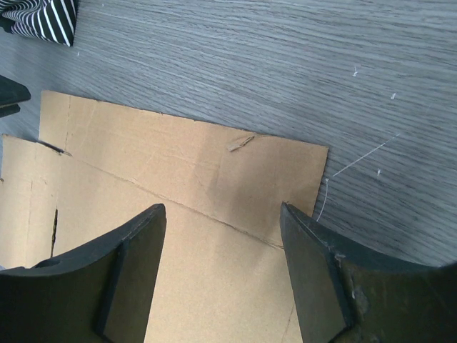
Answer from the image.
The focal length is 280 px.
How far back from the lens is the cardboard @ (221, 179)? 7 inches.
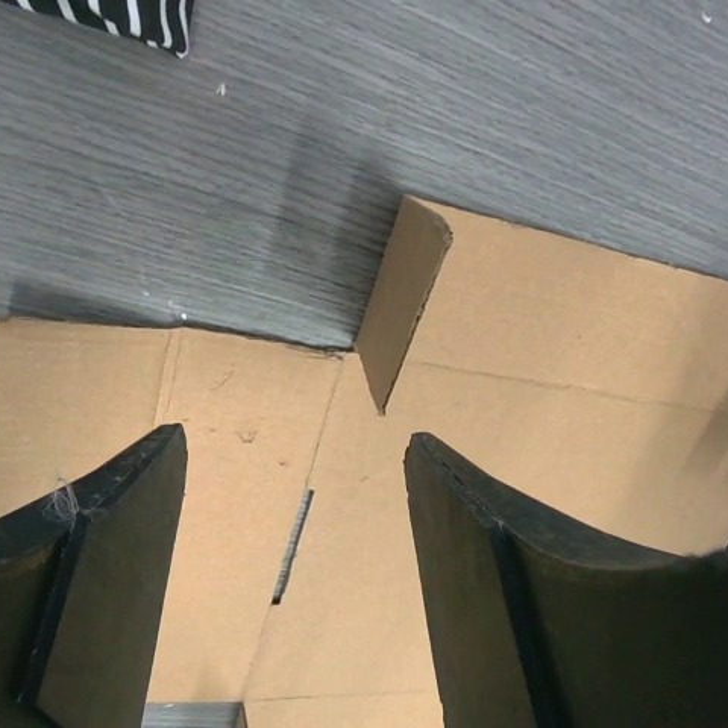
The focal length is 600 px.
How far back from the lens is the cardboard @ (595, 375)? 10 inches.
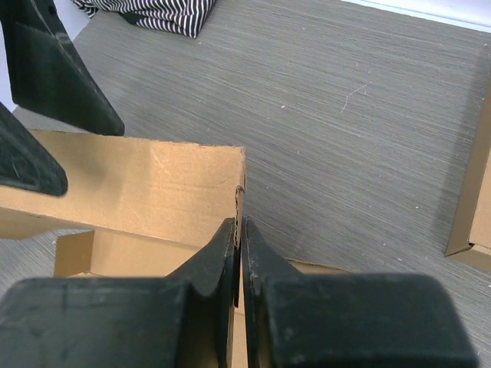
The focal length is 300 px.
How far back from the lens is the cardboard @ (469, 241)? 10 inches.
